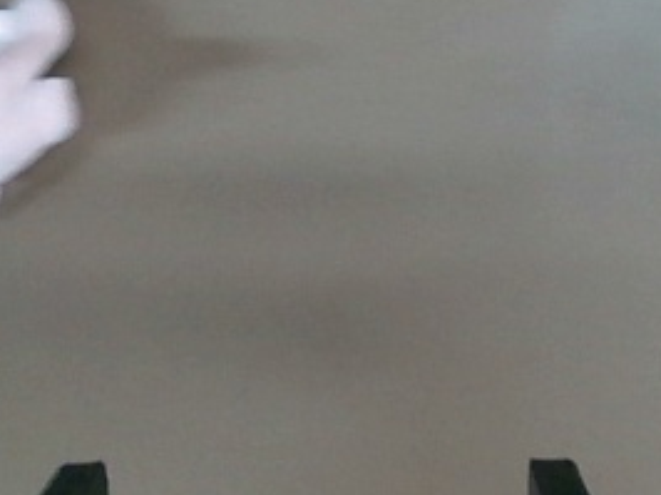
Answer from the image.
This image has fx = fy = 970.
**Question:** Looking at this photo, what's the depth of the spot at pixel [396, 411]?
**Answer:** That's 60.3 centimetres.

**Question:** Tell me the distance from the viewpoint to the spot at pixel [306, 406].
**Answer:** About 61.6 centimetres.

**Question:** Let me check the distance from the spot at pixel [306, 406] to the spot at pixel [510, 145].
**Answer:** Estimated: 20.7 centimetres.

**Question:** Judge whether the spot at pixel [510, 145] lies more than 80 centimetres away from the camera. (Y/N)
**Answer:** N

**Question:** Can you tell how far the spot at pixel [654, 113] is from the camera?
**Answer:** I'd estimate 53.3 centimetres.

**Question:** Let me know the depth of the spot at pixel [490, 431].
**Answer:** Around 59.1 centimetres.

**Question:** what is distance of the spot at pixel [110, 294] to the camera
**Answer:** Depth: 63.2 centimetres.

